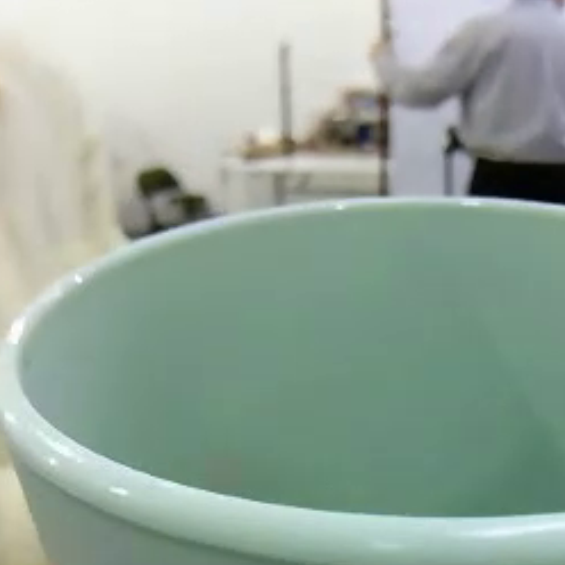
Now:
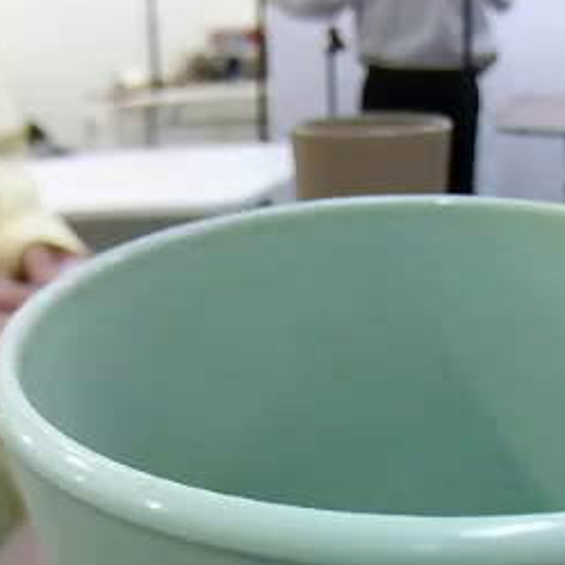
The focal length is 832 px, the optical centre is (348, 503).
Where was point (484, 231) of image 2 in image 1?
moved
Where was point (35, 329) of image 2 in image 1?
on the gripper
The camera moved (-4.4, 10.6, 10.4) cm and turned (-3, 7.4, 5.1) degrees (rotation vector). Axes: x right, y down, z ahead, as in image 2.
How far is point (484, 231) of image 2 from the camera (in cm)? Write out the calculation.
Same point in image 1: it moved, so can't triangulate
Estimated depth ~ 10.7 cm
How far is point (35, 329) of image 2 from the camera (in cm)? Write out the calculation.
Same point in image 1: it moves with the camera, so can't triangulate
Estimated depth ~ 7.6 cm
